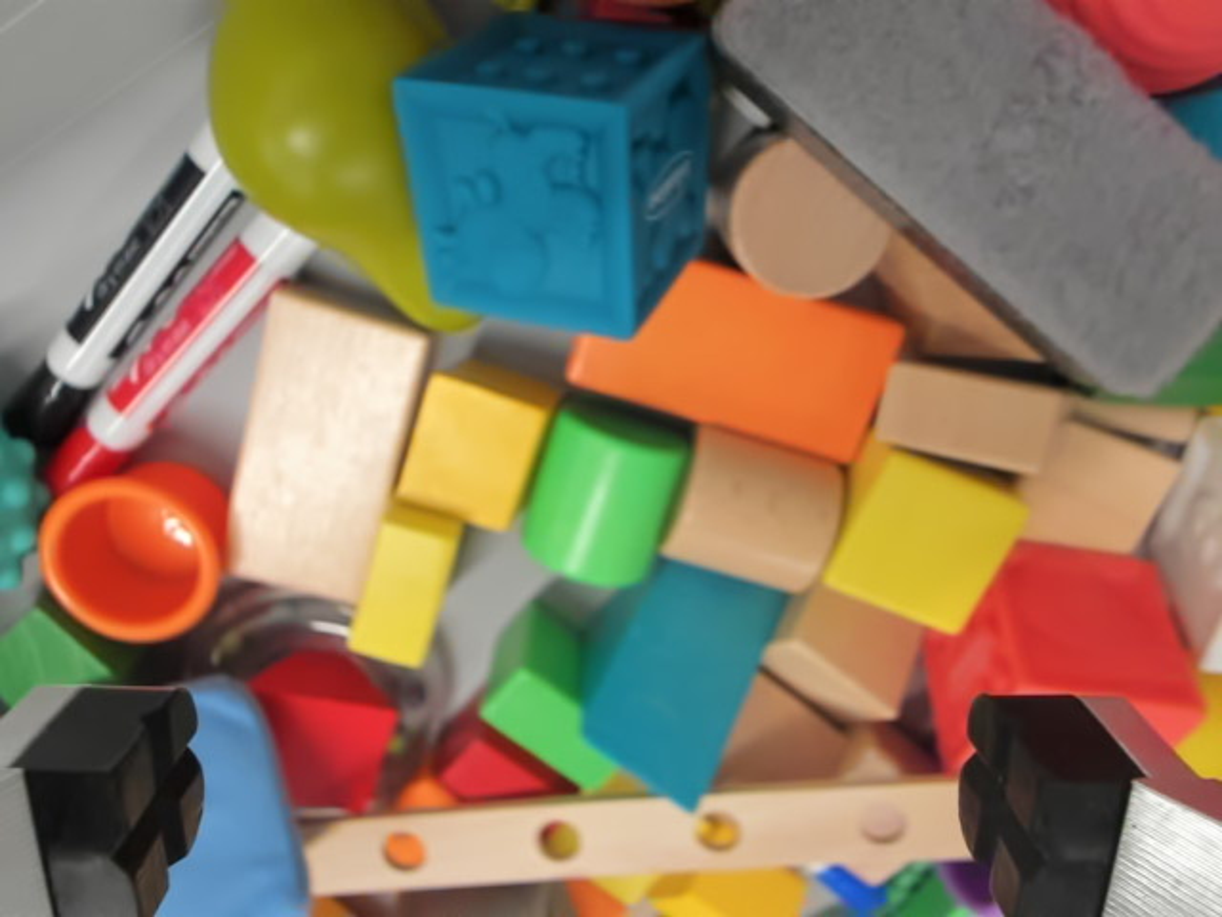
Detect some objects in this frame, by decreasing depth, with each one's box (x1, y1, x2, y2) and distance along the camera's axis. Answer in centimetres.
1. yellow wooden block: [592, 873, 663, 906], 33.8 cm
2. orange wooden block: [716, 674, 848, 787], 32.0 cm
3. orange plastic cup: [40, 462, 227, 644], 31.4 cm
4. orange wooden block: [764, 585, 924, 722], 31.3 cm
5. blue wooden block: [584, 562, 789, 808], 29.7 cm
6. wooden strip with holes: [304, 776, 968, 896], 29.4 cm
7. orange wooden block: [1018, 422, 1180, 554], 29.3 cm
8. yellow wooden block: [348, 504, 462, 667], 28.2 cm
9. orange wooden block: [567, 262, 903, 462], 27.9 cm
10. red cube: [924, 543, 1205, 772], 27.9 cm
11. yellow wooden block: [823, 437, 1027, 632], 27.8 cm
12. orange wooden block: [661, 426, 844, 592], 27.8 cm
13. red marker: [46, 214, 315, 495], 27.8 cm
14. orange wooden block: [876, 235, 1043, 361], 27.5 cm
15. yellow wooden block: [397, 361, 559, 531], 27.4 cm
16. green plastic pear: [210, 0, 477, 331], 21.9 cm
17. gray felt eraser: [714, 0, 1222, 395], 21.2 cm
18. blue textured cube: [393, 15, 710, 338], 20.7 cm

